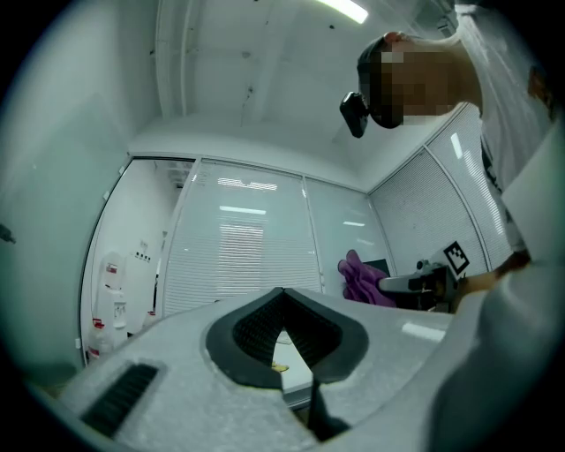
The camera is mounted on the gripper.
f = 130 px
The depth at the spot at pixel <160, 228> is 2.25m.
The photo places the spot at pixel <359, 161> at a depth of 2.27m.
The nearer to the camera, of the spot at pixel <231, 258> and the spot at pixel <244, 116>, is the spot at pixel <231, 258>.
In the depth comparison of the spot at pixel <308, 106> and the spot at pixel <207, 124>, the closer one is the spot at pixel <207, 124>.
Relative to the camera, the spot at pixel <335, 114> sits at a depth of 2.03m.
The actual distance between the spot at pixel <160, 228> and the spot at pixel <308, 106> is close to 3.81m.
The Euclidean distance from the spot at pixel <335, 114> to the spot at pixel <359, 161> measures 1.03m.
